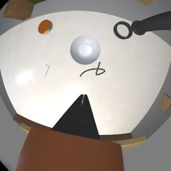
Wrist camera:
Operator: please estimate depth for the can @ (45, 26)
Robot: Its depth is about 274 millimetres.
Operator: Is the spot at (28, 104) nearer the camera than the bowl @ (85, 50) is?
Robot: Nope.
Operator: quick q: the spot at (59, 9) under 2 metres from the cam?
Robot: Yep.
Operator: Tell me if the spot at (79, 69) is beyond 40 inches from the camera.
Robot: Nope.
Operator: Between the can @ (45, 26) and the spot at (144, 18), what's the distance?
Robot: About 1606 millimetres, straight-line.
